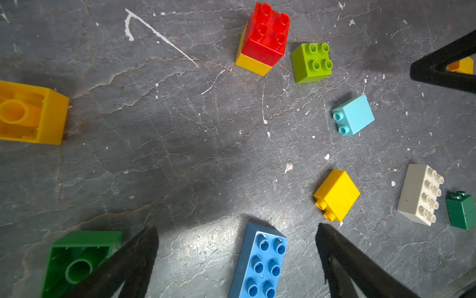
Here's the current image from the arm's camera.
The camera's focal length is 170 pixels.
Toward which side of the frame must the light blue lego brick at (265, 243) be moved to get to the yellow brick at (338, 194)? Pick left or right.
[A] left [B] right
B
To line up sideways with the green brick at (313, 65), should the gripper move to the left or to the right?
[A] left [B] right
B
In the image, which vertical direction moves the gripper toward the green brick at (313, 65)?
[A] down [B] up
B
